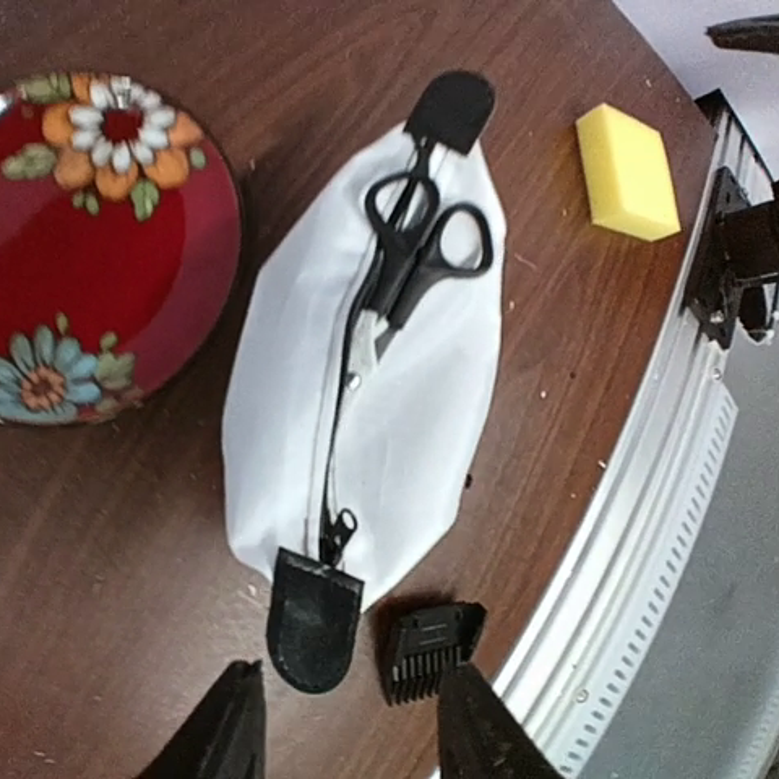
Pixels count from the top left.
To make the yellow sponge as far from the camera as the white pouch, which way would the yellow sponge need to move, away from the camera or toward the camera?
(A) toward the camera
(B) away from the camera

(A)

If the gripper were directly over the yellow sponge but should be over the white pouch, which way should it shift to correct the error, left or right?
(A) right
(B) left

(B)

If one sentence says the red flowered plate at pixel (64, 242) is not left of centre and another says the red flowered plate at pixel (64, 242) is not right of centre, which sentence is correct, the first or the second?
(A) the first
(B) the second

(B)

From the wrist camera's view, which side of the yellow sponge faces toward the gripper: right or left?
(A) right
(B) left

(B)

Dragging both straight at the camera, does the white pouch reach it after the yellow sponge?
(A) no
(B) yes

(A)

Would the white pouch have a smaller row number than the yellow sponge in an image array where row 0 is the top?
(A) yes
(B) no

(B)

